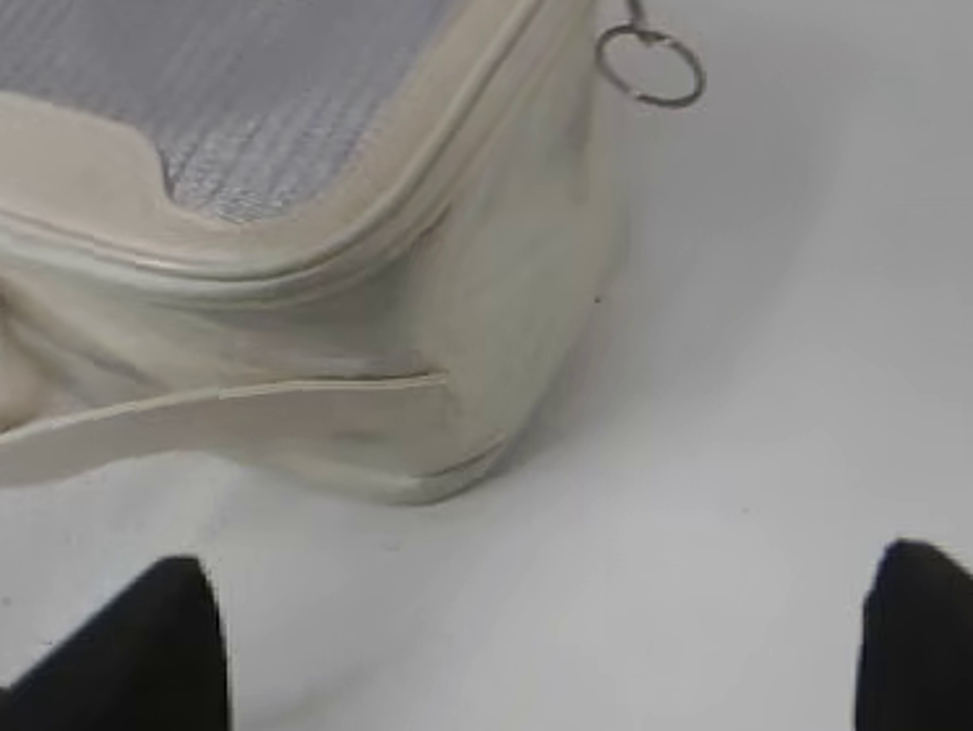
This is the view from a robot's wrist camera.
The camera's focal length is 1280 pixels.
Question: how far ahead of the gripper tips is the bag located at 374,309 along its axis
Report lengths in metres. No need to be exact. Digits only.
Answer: 0.15

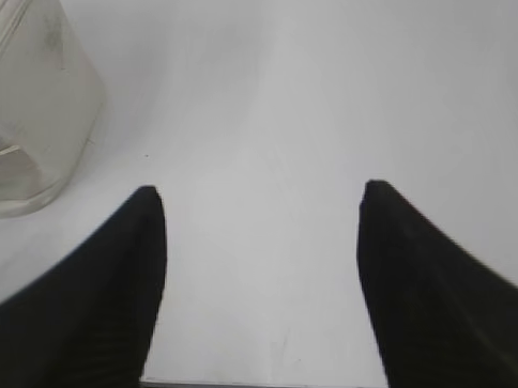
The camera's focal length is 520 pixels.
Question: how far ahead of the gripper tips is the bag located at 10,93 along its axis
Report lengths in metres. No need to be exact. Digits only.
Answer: 0.18

